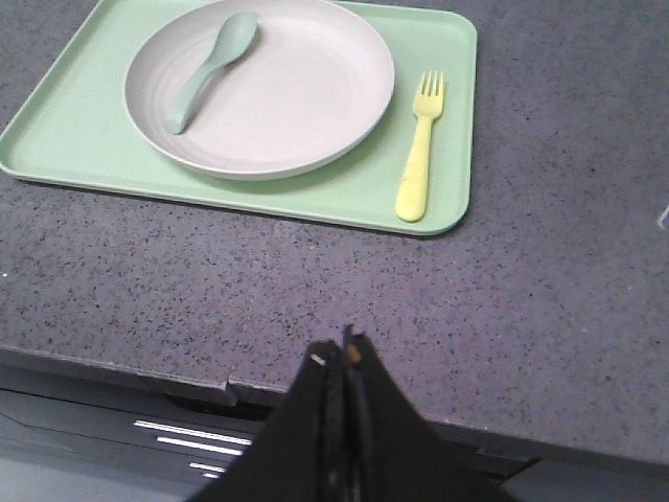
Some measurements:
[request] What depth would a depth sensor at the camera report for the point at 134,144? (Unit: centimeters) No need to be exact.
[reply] roughly 43 cm
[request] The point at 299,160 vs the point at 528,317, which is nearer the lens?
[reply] the point at 528,317
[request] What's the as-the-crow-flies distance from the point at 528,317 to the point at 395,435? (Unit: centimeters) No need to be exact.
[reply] roughly 29 cm
